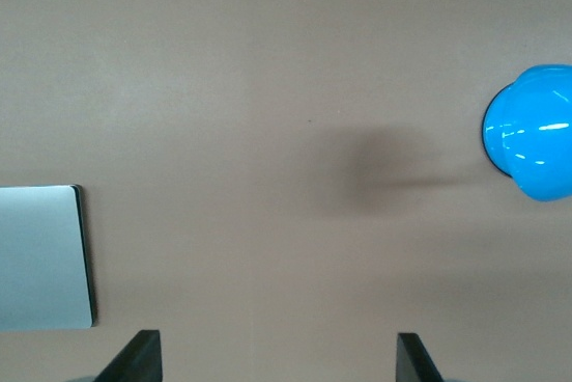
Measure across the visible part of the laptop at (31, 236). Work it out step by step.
Actual span ≈ 20.9 cm
Edges: (30, 186), (35, 328)
Span in the image = √((35 - 30)² + (328 - 186)²) = 142 px
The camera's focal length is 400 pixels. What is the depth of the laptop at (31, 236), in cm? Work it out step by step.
Depth = focal length · actual span / span in the image = 400 · 20.9 / 142 = 58.9 cm
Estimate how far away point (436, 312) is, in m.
0.590
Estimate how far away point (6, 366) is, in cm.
59.9
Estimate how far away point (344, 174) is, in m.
0.565
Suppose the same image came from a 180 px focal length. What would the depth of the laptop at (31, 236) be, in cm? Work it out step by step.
Depth = focal length · actual span / span in the image = 180 · 20.9 / 142 = 26.5 cm
